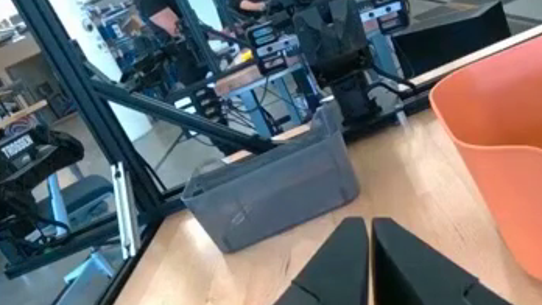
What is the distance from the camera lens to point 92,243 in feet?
2.778

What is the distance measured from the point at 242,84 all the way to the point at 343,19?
4.846 feet

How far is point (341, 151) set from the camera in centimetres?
54.2

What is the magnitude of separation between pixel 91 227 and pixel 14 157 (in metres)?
0.164

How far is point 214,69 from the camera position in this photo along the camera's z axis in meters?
2.246

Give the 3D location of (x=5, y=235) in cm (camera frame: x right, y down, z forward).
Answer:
(-41.5, 13.2, 84.2)

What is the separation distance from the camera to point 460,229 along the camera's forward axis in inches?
16.63

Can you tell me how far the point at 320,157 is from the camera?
0.541m

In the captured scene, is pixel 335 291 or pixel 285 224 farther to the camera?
pixel 285 224

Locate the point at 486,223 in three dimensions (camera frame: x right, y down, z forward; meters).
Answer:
(0.185, 0.060, 0.411)

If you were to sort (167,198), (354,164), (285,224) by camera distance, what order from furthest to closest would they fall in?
1. (167,198)
2. (354,164)
3. (285,224)

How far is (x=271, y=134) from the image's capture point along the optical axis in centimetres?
212.2

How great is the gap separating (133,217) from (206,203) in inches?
9.62

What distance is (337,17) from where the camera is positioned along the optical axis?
0.564 metres

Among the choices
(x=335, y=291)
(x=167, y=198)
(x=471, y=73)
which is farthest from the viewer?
(x=167, y=198)

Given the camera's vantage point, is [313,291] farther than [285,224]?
No

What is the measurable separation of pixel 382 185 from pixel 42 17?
1.715 feet

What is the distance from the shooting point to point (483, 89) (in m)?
0.411

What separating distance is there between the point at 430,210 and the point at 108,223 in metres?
0.574

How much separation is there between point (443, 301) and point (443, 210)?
0.420m

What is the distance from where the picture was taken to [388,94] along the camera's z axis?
30.83 inches

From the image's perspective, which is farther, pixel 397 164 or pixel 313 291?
pixel 397 164

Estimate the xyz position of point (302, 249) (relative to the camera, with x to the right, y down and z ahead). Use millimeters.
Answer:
(34, 100, 518)
